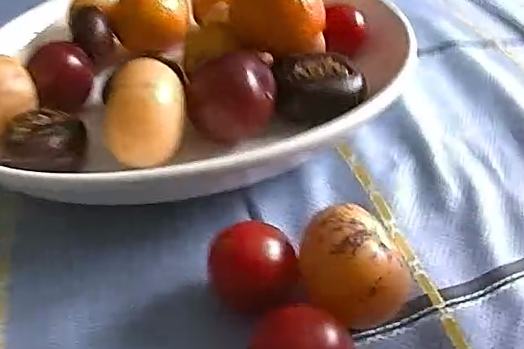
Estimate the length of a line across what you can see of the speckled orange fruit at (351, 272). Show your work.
Real span ≈ 3.9 cm
Edge pixels: (312, 217), (385, 320)
Apparent span = √((385 - 312)² + (320 - 217)²) = 126 px
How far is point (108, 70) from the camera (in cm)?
26.9
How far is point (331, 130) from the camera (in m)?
0.174
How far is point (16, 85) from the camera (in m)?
0.214
